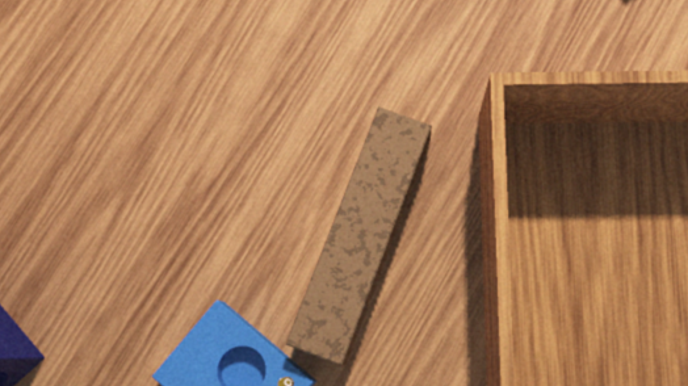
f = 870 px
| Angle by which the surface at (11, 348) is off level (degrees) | 90 |
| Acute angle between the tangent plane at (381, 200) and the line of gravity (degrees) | 90 |
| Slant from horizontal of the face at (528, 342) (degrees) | 0 |
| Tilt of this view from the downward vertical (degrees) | 11 |
